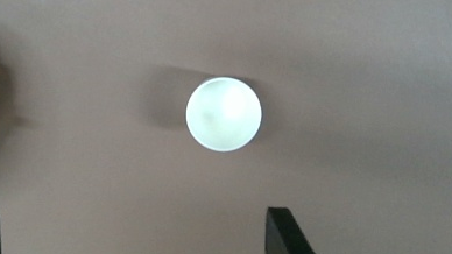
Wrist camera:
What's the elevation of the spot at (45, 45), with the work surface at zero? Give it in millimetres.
About 0 millimeters
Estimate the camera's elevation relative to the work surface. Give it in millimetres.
About 540 millimeters
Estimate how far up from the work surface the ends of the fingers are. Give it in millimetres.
About 384 millimeters
